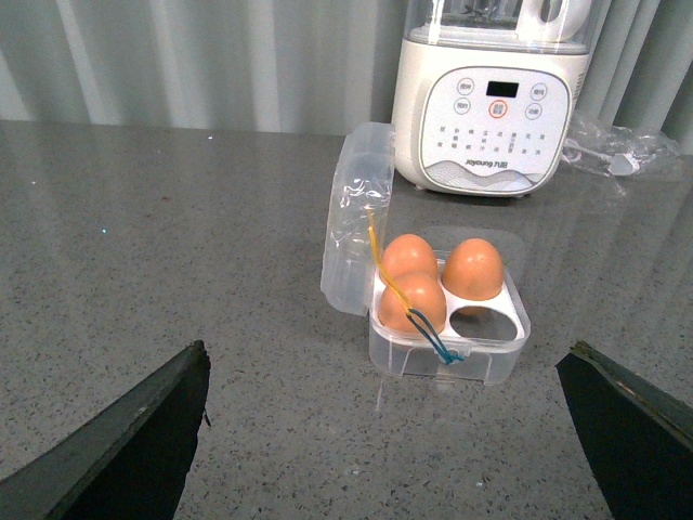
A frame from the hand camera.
- pixel of the box: x=449, y=355
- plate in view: no
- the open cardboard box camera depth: not in this picture
